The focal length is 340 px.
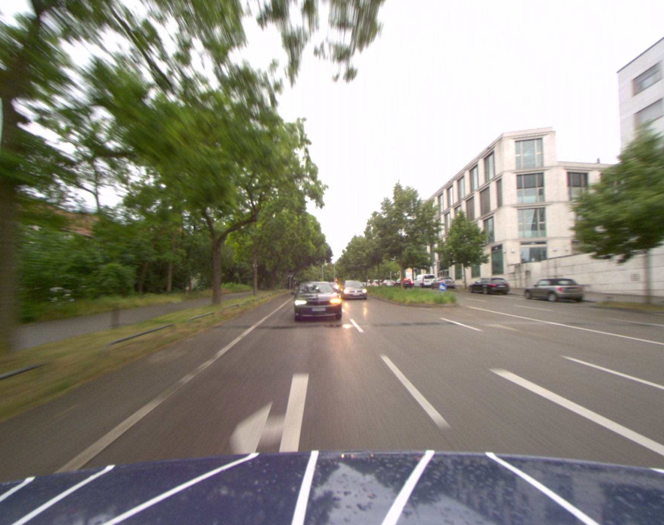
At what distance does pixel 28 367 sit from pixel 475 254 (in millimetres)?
33848

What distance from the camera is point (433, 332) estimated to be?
994 centimetres

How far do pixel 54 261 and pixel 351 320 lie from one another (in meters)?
11.1

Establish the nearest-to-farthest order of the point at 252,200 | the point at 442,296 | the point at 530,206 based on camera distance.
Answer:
the point at 252,200 → the point at 442,296 → the point at 530,206

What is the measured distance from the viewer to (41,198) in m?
5.30

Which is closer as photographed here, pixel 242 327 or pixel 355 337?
pixel 355 337

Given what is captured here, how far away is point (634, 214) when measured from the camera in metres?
15.3

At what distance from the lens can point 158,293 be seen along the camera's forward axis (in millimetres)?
22790

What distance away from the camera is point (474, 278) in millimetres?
47860

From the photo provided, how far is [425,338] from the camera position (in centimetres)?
918

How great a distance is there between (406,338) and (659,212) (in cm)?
1306

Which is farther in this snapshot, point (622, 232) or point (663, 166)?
point (622, 232)

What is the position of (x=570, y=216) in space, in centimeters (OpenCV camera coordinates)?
(2585, -492, 3889)

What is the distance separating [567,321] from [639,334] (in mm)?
2821

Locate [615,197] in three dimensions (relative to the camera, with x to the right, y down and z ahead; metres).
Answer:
(13.56, -3.08, 17.32)

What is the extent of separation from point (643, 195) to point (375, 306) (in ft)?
40.8

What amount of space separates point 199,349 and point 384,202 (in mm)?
20131

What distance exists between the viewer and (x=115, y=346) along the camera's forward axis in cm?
718

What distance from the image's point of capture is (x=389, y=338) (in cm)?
928

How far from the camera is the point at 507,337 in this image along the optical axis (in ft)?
30.3

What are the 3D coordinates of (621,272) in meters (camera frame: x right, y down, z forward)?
(20.34, 0.79, 25.19)

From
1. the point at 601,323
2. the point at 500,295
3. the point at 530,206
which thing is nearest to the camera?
the point at 601,323

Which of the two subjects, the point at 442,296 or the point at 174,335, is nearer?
the point at 174,335
